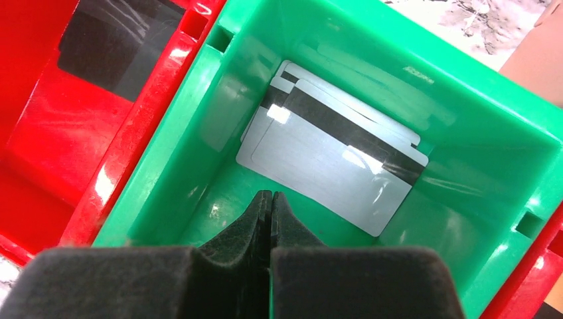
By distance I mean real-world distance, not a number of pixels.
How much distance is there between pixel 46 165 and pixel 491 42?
0.273m

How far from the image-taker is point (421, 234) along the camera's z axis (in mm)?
131

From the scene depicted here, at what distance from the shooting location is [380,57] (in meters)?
0.101

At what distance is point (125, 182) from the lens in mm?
95

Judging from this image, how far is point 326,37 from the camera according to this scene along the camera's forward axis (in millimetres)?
110

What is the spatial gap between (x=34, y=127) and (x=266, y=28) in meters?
0.164

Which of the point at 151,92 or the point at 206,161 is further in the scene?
the point at 206,161

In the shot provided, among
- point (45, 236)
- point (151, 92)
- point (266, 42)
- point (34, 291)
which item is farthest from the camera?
point (45, 236)

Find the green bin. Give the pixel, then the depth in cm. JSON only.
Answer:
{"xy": [166, 153], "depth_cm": 9.3}

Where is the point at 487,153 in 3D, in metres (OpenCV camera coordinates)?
(0.082, -0.003, 0.115)

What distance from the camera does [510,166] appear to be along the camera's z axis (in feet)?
0.330

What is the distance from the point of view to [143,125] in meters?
0.092

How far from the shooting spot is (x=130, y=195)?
0.094 m

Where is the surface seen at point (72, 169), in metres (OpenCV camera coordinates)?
(-0.129, 0.005, 0.175)

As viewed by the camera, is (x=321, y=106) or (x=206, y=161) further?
(x=321, y=106)

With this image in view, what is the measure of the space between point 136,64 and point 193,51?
9.9 centimetres

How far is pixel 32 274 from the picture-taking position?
32 millimetres
